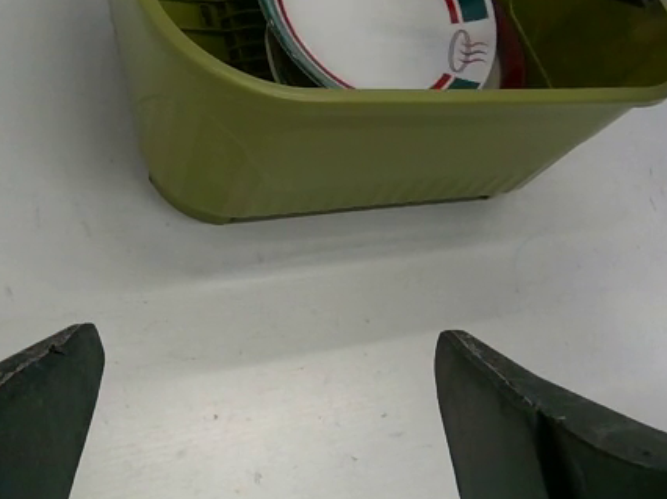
The distance from the surface at (248,429) to the surface at (587,299) is 0.322 m.
Of the two, the surface at (274,305) and the surface at (428,216), the farther is the surface at (428,216).
The distance from the camera to the surface at (248,429) comes out to 0.375 m.
